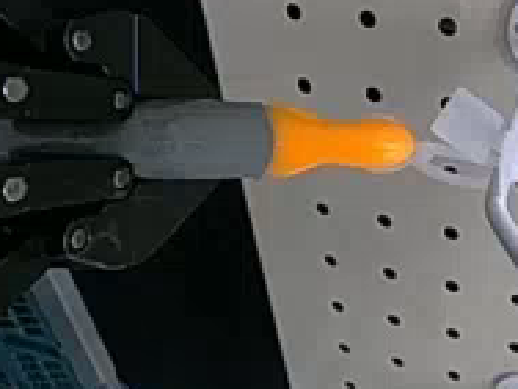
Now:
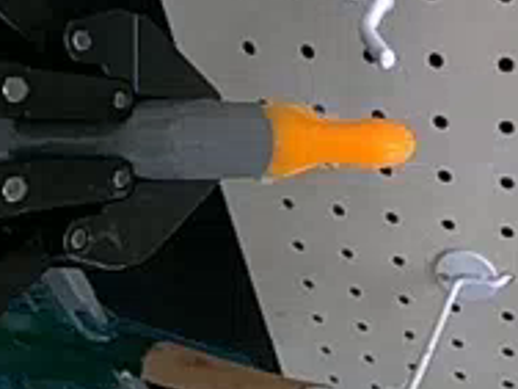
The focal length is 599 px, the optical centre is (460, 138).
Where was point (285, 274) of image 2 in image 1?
[325, 374]
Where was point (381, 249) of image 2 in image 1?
[436, 362]
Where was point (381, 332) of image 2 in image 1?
out of view
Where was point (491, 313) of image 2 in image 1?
out of view
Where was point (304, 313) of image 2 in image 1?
out of view
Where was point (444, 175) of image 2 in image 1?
out of view
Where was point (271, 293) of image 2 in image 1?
out of view
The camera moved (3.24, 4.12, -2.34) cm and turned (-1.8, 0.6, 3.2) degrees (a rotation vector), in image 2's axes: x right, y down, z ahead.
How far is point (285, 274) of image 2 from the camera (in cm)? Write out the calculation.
Same point in image 1: (325, 374)
Lens distortion: small
With the camera's turn undone = (325, 374) rotated by (1.8, -0.6, -3.2) degrees = (333, 360)
Parallax in y = 360 − 274 = 86 px
Pixels from centre = 360 − 138 = 222 px
Depth = (focal length × move down − pixels from centre × move ahead) / parallax = (599 × 4.12 − 222 × (-2.34)) / 86 = (2467.88 − (-519.48)) / 86 = 2987.36 / 86 = 34.7 cm
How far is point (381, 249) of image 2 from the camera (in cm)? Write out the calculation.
Same point in image 1: (436, 362)
Lens distortion: small
With the camera's turn undone = (436, 362) rotated by (1.8, -0.6, -3.2) degrees = (442, 342)
Parallax in y = 342 − 249 = 93 px
Pixels from centre = 342 − 138 = 204 px
Depth = (focal length × move down − pixels from centre × move ahead) / parallax = (599 × 4.12 − 204 × (-2.34)) / 93 = (2467.88 − (-477.36)) / 93 = 2945.24 / 93 = 31.7 cm
